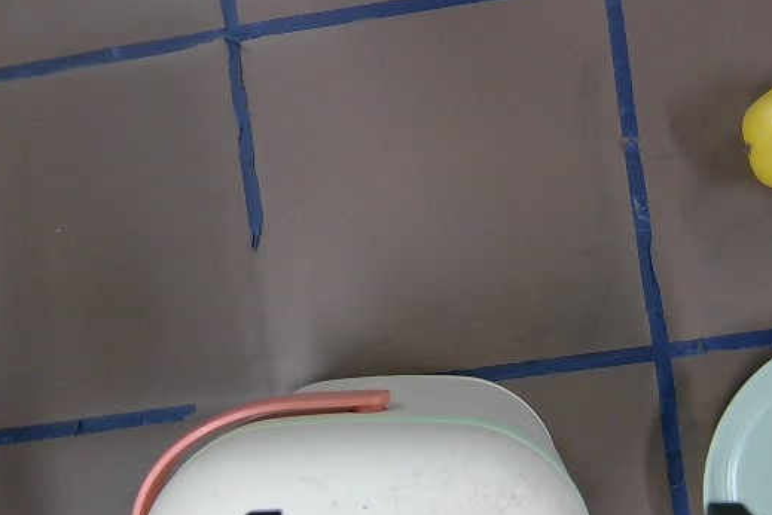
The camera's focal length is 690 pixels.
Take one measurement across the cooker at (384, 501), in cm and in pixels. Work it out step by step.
Real size ≈ 19.2 cm
Endpoints: (136, 501), (583, 501)
Size in the image = 583 - 136 = 447 px
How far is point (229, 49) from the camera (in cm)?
44.6
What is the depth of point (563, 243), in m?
0.432
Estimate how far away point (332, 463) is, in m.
0.265
